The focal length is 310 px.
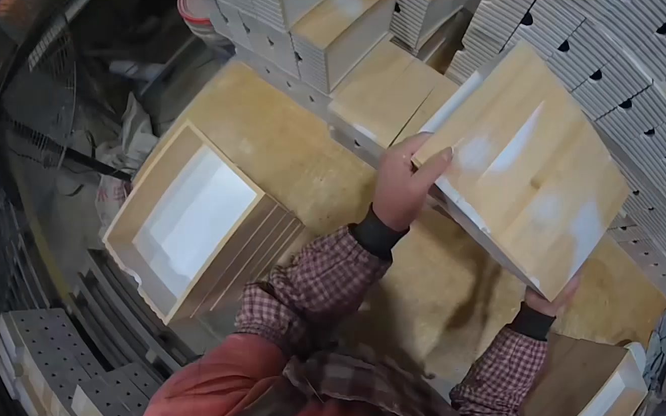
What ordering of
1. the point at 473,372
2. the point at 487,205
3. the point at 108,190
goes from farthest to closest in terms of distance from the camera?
the point at 108,190 > the point at 473,372 > the point at 487,205

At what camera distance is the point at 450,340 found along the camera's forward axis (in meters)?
0.56

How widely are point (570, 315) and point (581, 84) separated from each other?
0.54m

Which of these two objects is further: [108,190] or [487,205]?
[108,190]

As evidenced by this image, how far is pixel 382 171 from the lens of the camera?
29.7 centimetres

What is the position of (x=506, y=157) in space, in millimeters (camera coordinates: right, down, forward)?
(173, -49, 273)

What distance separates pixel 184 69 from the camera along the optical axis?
53.63 inches

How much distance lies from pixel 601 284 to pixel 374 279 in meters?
0.64

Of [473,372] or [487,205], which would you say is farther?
[473,372]

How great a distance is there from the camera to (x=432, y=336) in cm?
56.2

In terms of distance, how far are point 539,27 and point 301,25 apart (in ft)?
1.09

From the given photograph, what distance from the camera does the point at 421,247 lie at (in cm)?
59.8

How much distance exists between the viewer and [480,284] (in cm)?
57.4

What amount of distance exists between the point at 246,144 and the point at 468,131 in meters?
0.48

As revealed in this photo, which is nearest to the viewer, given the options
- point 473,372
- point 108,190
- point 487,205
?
point 487,205

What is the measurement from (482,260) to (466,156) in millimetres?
386

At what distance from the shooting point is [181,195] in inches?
14.79

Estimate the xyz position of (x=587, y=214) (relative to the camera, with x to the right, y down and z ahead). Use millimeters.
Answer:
(295, 14, 273)

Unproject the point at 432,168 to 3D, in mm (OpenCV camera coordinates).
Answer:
(88, -35, 263)

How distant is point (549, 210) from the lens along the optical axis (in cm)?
27.8

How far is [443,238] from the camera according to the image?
598mm

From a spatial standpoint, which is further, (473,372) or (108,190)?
(108,190)

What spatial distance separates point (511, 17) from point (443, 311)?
0.54 meters
